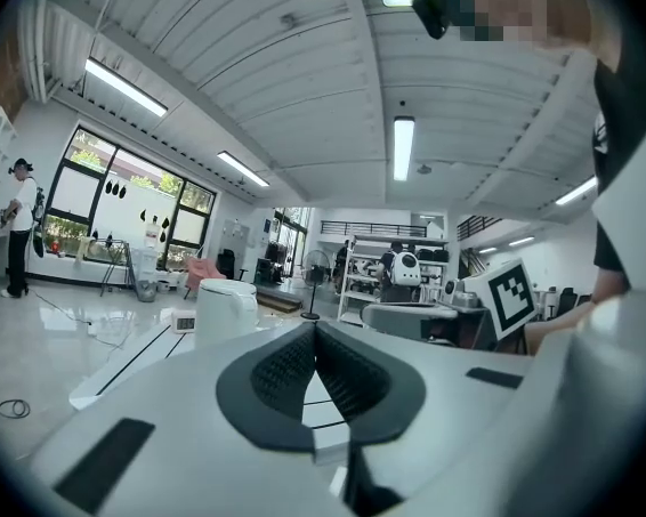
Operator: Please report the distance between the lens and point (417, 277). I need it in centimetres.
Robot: About 178.7 cm.
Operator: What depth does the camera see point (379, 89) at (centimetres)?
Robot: About 106.4 cm.
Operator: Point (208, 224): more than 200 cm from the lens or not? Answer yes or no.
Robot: Yes.
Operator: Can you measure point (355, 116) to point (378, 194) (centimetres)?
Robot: About 211.6 cm.
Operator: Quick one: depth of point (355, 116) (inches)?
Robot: About 63.9 in.
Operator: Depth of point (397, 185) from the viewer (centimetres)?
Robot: About 307.1 cm.
